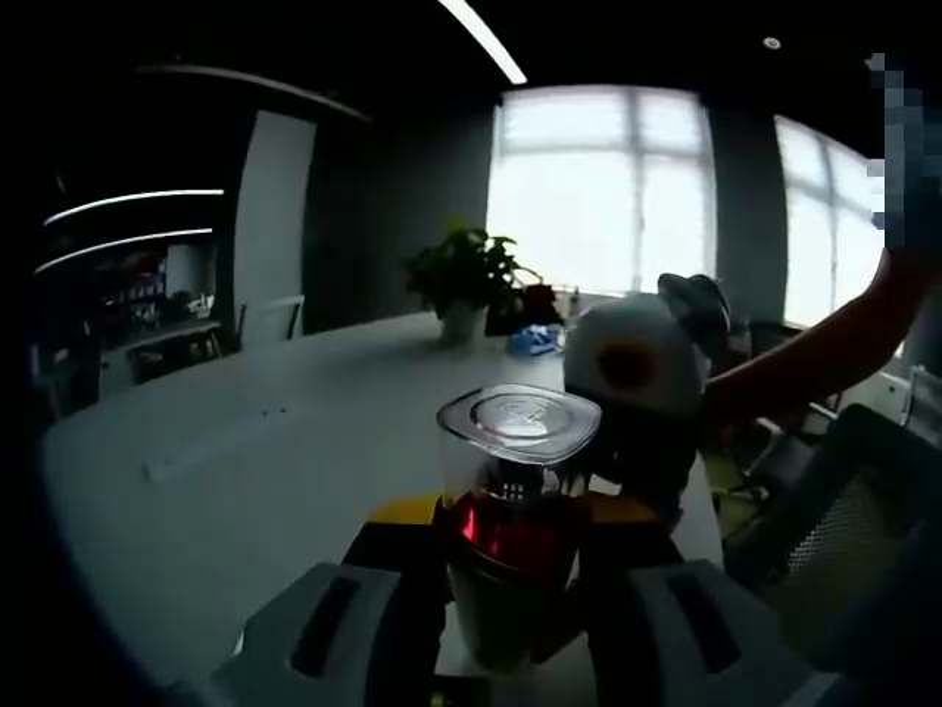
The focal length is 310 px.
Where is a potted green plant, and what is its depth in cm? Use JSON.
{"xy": [462, 276], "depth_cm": 85.6}
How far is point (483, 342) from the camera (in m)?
0.935
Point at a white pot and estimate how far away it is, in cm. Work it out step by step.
Location: (462, 323)
Edges: (442, 324), (484, 324)
Apparent size = 484 − 442 = 42 px
True size ≈ 12.6 cm
Depth = focal length × true size ÷ apparent size = 310 × 12.6 ÷ 42 = 93.0 cm
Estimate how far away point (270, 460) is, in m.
0.282
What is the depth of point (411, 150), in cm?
214.9
